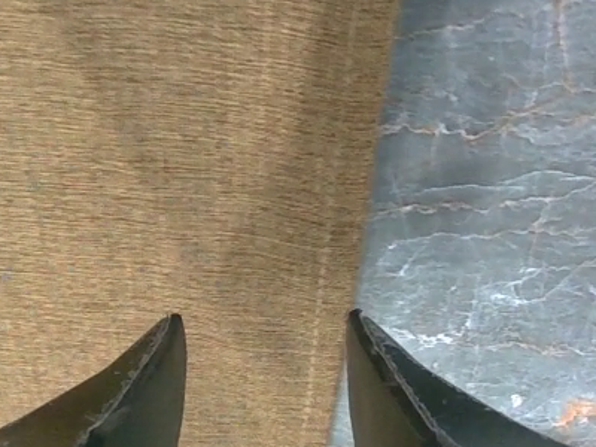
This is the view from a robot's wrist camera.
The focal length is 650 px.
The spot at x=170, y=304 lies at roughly 178mm from the camera.
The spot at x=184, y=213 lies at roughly 163mm from the camera.
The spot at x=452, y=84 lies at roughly 143mm from the camera.
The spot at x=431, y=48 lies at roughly 140mm from the camera.
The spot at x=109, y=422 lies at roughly 84mm from the camera.
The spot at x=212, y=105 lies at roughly 149mm from the camera.
